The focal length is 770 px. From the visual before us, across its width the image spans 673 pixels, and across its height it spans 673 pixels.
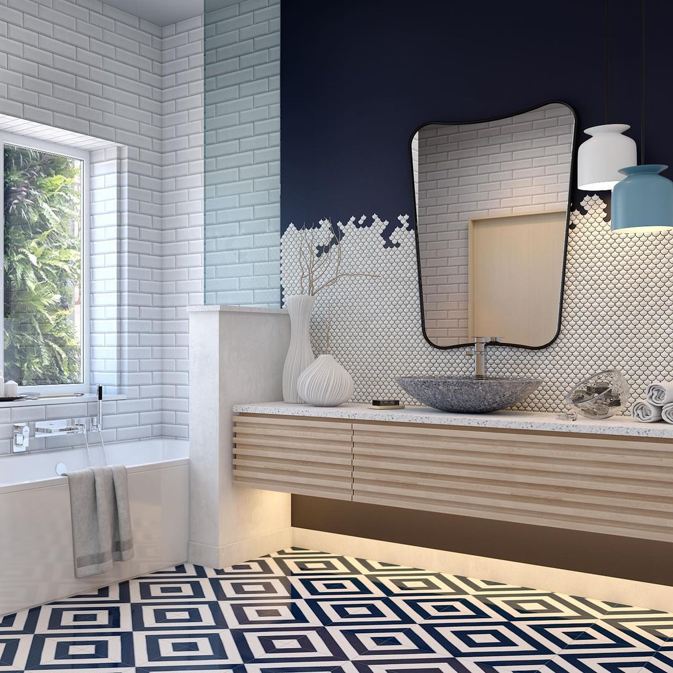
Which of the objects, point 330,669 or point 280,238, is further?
point 280,238

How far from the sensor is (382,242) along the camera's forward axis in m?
4.19

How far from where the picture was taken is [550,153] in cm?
360

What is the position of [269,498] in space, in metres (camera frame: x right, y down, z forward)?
(-0.38, 0.92, 4.33)

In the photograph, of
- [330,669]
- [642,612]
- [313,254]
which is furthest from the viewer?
[313,254]

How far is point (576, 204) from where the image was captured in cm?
356

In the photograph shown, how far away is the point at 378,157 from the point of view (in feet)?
13.8

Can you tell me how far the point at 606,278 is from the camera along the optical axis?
3506 mm

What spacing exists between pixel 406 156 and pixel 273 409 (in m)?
1.52

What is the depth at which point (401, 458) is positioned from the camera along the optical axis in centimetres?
354

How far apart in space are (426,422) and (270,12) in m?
2.76

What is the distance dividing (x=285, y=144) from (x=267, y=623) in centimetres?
273

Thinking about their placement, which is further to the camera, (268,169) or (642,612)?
(268,169)

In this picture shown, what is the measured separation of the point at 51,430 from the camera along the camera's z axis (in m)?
4.47

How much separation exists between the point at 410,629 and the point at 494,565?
0.79 m

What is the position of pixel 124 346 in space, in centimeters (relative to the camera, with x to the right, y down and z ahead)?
(-141, 6, 508)

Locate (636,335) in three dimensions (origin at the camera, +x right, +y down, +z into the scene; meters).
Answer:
(1.35, 0.00, 3.45)

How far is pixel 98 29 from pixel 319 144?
5.61 feet

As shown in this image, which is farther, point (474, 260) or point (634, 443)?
point (474, 260)

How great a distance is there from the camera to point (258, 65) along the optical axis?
4.64 metres

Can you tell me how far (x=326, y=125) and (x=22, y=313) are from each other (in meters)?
2.18

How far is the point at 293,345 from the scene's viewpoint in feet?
14.0

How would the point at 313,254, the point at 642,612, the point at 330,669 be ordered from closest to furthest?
the point at 330,669
the point at 642,612
the point at 313,254
